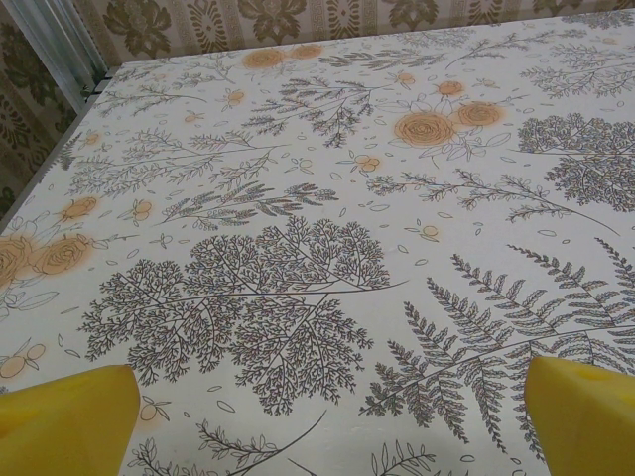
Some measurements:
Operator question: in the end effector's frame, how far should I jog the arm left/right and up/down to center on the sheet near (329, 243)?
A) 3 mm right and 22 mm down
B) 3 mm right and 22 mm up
A)
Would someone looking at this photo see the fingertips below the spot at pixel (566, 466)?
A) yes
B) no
B)
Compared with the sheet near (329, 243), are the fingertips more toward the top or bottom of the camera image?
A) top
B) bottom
B)
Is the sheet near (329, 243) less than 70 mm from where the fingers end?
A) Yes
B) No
B)
